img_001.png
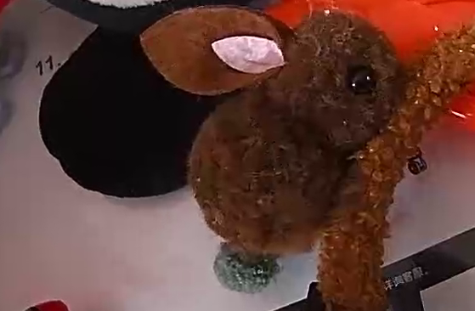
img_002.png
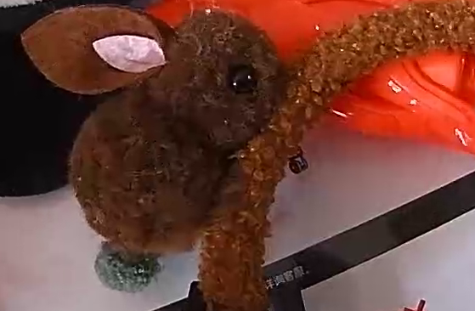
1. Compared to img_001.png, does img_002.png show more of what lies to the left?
no
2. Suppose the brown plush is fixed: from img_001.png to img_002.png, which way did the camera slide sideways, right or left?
right
